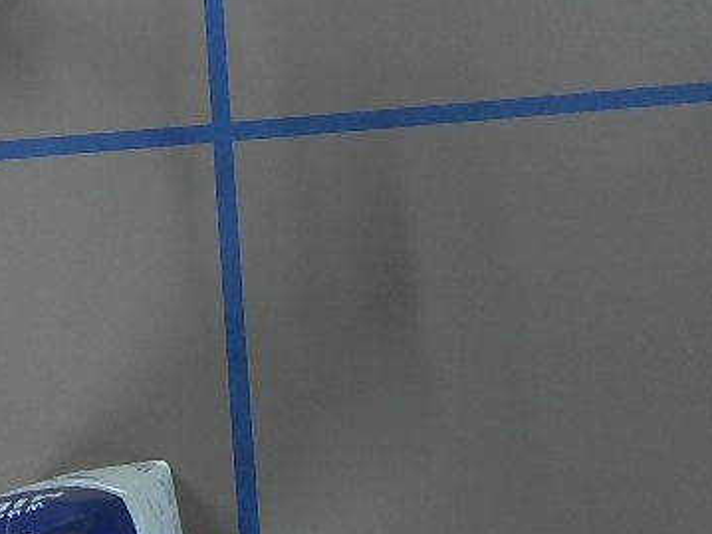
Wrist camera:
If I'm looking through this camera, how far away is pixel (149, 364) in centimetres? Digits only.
45.1
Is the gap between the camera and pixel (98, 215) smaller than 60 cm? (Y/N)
Y
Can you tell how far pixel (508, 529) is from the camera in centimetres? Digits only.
45.1
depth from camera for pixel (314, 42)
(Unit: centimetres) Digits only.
47.7
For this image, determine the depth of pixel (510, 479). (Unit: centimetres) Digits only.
45.4
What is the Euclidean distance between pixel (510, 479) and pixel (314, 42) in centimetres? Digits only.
23.8
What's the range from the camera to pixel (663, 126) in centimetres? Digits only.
48.1
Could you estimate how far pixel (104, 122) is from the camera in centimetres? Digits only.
46.5
